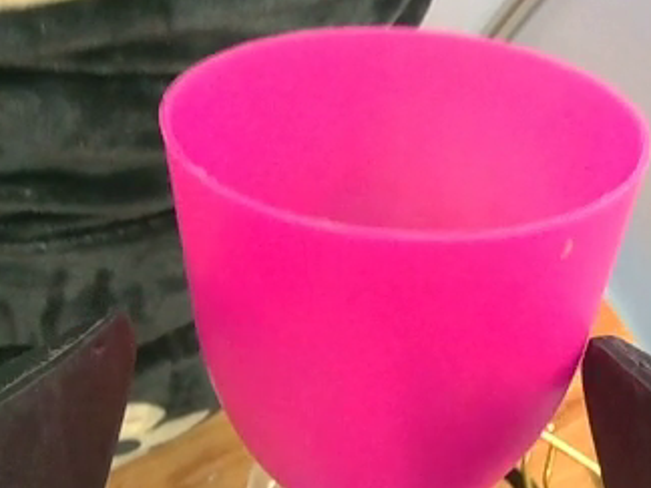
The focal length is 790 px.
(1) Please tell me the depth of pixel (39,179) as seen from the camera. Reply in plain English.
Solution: Pixel (39,179) sits 31.6 cm from the camera.
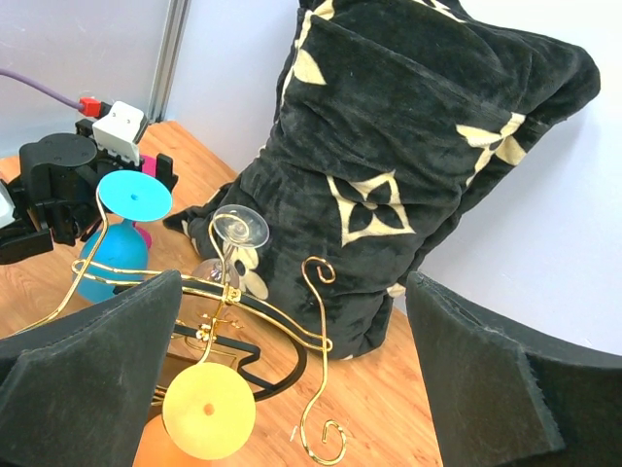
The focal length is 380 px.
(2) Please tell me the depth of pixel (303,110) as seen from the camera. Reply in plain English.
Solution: Pixel (303,110) sits 53.6 cm from the camera.
